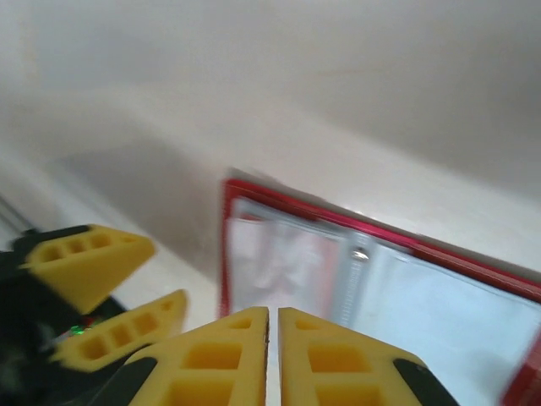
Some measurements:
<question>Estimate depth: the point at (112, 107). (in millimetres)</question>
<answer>roughly 225 mm</answer>
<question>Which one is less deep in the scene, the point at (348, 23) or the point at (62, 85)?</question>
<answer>the point at (348, 23)</answer>
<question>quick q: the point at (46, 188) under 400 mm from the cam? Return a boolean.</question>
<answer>true</answer>
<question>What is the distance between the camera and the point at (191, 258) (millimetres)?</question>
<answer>roughly 229 mm</answer>
